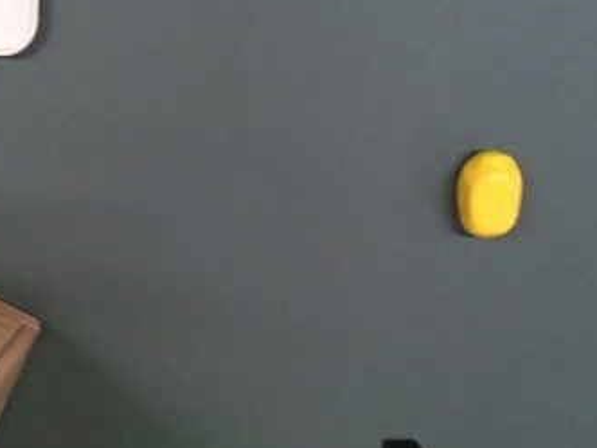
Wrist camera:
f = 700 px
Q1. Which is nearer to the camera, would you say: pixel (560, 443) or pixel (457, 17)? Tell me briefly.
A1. Should be pixel (457, 17).

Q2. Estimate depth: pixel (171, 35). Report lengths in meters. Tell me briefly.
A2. Looks like 0.611 metres.

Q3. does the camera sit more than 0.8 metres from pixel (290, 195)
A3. no

